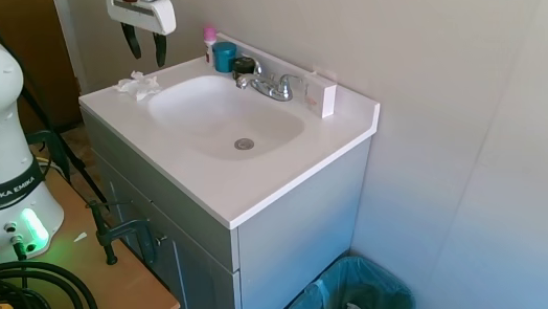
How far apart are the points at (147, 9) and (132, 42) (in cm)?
13.9
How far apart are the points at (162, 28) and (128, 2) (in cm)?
9.9
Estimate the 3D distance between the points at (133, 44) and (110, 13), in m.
0.088
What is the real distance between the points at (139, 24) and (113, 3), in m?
0.091
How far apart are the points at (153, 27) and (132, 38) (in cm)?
11.7
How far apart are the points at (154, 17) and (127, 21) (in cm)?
10.7
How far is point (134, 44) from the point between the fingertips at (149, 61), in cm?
5.4
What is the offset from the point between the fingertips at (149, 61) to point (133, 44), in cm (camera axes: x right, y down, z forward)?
-3.6, -4.0, -1.0
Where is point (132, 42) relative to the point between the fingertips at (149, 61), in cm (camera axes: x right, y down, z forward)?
-3.7, -4.4, -1.5
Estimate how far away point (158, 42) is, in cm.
97.8
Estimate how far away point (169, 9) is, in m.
0.927
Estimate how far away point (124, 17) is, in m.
0.983
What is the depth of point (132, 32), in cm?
102.5
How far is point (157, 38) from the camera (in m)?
0.968
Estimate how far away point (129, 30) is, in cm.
101.5
